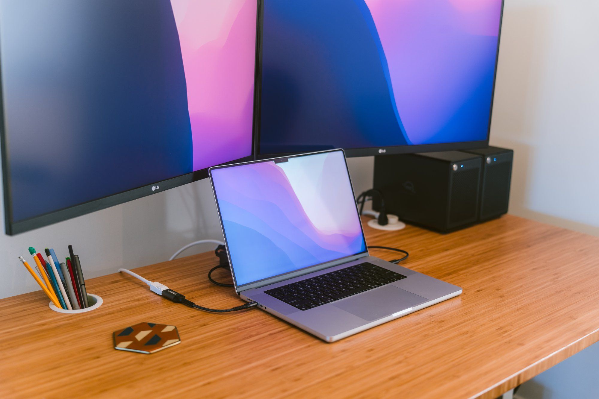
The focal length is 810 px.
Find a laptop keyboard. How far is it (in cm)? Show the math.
Location: (333, 286)
Edge pixels: (270, 295), (404, 276)
Size in the image = √((404 - 270)² + (295 - 276)²) = 135 px
Real size ≈ 24.5 cm
Distance = focal length × real size / size in the image = 810 × 24.5 / 135 = 147.0 cm
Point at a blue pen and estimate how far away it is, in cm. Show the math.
Location: (58, 279)
Edge pixels: (46, 248), (70, 309)
Size in the image = √((70 - 46)² + (309 - 248)²) = 66 px
Real size ≈ 11.2 cm
Distance = focal length × real size / size in the image = 810 × 11.2 / 66 = 137.5 cm
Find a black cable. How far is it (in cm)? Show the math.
Location: (190, 303)
Edge pixels: (160, 294), (257, 305)
Size in the image = √((257 - 160)² + (305 - 294)²) = 98 px
Real size ≈ 17.1 cm
Distance = focal length × real size / size in the image = 810 × 17.1 / 98 = 141.3 cm
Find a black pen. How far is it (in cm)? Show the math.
Location: (75, 274)
Edge pixels: (69, 245), (82, 308)
Size in the image = √((82 - 69)² + (308 - 245)²) = 64 px
Real size ≈ 11.1 cm
Distance = focal length × real size / size in the image = 810 × 11.1 / 64 = 140.5 cm
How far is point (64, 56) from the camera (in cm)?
117.8
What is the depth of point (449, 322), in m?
1.376
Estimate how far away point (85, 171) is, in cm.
124.1
